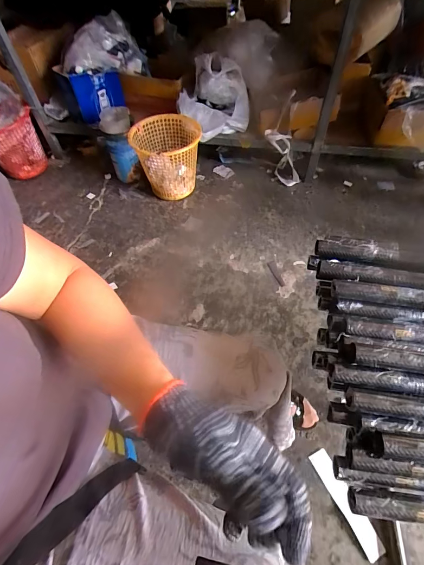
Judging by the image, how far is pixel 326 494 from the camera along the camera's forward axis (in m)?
0.72

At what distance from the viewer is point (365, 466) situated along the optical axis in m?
0.29

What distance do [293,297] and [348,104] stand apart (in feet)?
3.00

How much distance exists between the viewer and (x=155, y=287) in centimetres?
105.1

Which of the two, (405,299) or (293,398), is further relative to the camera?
(293,398)

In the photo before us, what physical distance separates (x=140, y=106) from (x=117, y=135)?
0.33m

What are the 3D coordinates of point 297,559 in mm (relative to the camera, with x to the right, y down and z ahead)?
(56, 183, 200)

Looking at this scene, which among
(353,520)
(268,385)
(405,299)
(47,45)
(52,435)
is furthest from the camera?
(47,45)

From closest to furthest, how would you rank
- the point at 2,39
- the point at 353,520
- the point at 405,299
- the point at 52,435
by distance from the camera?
the point at 52,435
the point at 405,299
the point at 353,520
the point at 2,39

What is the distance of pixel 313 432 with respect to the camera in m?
0.80

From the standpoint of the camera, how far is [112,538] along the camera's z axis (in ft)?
1.07

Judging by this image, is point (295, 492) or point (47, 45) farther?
point (47, 45)

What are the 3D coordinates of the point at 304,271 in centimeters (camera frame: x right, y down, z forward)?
(33.8, -4.0, 109.9)

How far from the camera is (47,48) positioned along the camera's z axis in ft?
4.18

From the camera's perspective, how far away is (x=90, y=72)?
1.22m

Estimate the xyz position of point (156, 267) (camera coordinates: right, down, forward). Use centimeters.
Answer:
(-20.3, -5.5, 111.2)

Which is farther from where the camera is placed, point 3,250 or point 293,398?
point 293,398

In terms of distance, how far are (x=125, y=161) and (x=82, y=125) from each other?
311mm

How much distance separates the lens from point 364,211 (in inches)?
47.94

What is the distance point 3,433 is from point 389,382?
0.35 metres

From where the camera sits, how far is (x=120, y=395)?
28.0cm

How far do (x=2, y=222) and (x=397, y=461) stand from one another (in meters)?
0.40

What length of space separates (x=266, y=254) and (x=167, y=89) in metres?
0.86
